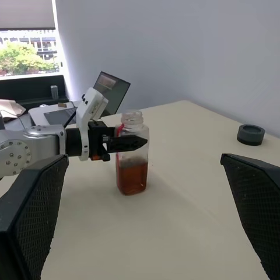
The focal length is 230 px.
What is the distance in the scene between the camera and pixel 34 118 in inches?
37.05

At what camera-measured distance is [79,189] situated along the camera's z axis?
1.426 ft

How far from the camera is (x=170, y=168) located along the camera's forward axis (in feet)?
1.66

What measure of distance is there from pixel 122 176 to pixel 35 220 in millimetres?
352

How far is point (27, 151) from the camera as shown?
30.6cm

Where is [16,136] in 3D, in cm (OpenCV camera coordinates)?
(-17.0, -0.4, 30.0)

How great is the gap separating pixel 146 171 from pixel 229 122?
16.54 inches

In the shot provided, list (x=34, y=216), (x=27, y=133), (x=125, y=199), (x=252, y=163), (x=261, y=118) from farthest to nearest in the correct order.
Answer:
(x=261, y=118) → (x=125, y=199) → (x=27, y=133) → (x=252, y=163) → (x=34, y=216)

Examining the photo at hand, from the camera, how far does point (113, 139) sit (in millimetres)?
366

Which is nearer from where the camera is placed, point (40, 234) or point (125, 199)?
point (40, 234)

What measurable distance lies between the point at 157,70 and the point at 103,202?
67.8 cm

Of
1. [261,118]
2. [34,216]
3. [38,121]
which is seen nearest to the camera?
[34,216]

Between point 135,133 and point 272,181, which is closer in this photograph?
point 272,181

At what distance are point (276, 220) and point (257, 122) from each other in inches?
27.51

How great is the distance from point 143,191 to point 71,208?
0.14 m

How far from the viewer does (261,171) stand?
78 millimetres

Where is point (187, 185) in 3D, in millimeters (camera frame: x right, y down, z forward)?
(92, 89, 460)

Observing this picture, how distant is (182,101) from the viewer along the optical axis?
887mm

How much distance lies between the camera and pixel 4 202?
61mm

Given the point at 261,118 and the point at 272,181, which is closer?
the point at 272,181

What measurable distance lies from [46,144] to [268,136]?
1.952ft

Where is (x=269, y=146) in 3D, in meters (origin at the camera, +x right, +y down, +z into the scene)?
(0.331, 0.016, 0.614)

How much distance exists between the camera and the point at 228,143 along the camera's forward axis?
2.025 feet
